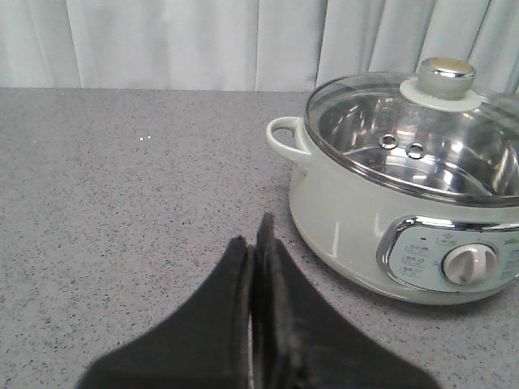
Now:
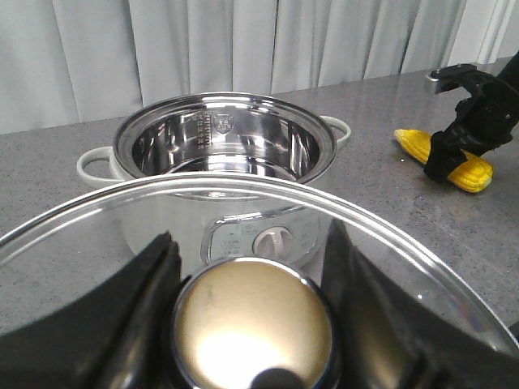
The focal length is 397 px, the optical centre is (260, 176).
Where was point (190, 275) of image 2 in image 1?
moved
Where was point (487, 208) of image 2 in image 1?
out of view
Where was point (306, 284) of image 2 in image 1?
moved
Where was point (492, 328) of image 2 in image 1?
out of view
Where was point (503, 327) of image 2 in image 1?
out of view
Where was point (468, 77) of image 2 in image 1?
out of view
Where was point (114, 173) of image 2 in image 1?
[300, 144]
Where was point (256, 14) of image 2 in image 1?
[467, 1]
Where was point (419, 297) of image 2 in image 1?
out of view
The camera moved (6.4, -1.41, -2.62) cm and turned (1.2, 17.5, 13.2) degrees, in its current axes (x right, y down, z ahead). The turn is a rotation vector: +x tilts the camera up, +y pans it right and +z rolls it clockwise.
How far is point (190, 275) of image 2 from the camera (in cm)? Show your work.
In image 1: it moved, so can't triangulate
Estimated depth ~ 10.1 cm
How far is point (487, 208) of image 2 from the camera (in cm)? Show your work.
In image 1: out of view, so can't triangulate
Estimated depth ~ 56.0 cm
